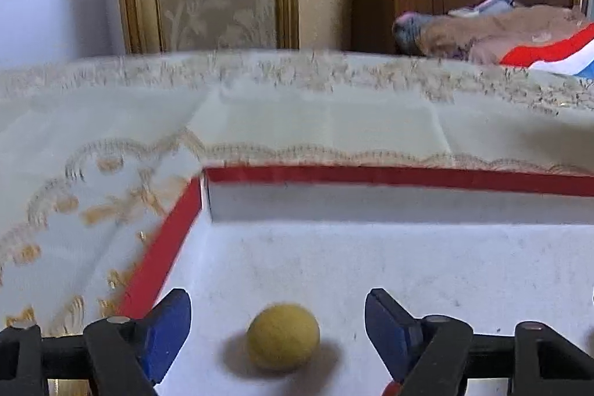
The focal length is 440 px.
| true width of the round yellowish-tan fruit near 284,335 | 2.8 cm |
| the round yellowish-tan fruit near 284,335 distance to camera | 15.8 cm |
